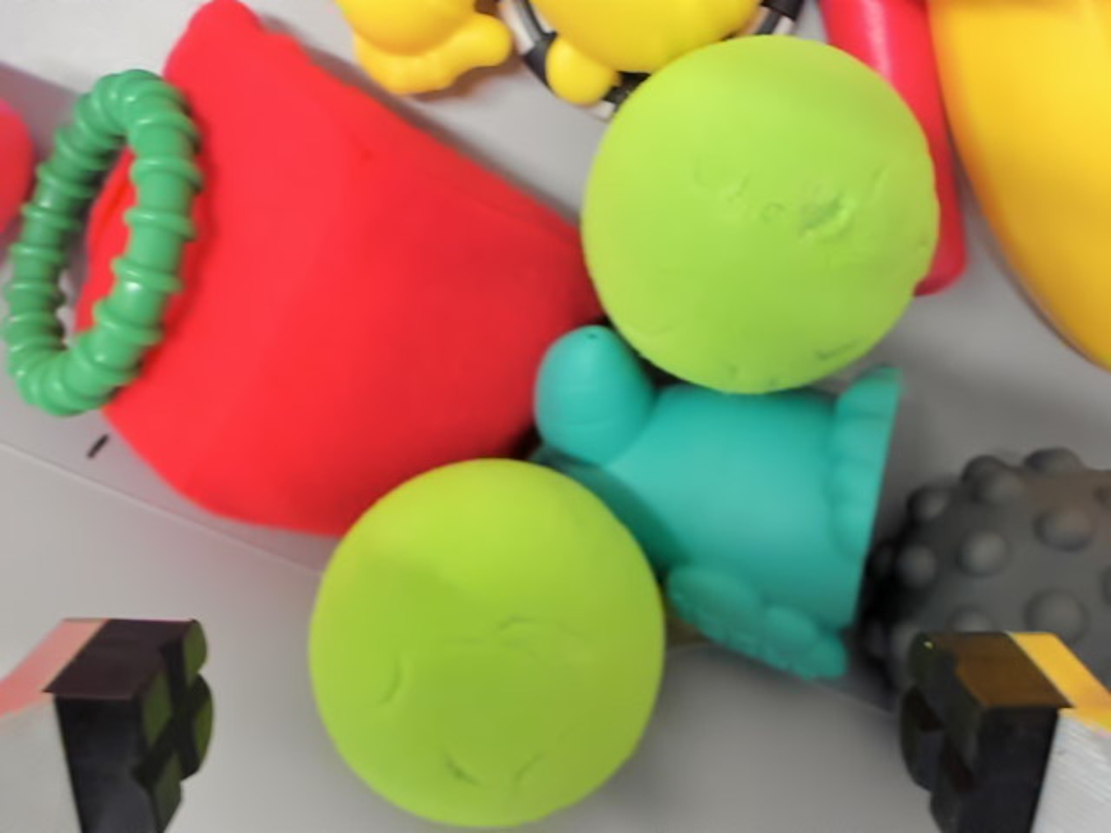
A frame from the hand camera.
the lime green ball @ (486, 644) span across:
5 cm
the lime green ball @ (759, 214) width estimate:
5 cm
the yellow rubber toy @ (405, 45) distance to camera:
16 cm
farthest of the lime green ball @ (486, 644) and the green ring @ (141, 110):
The green ring
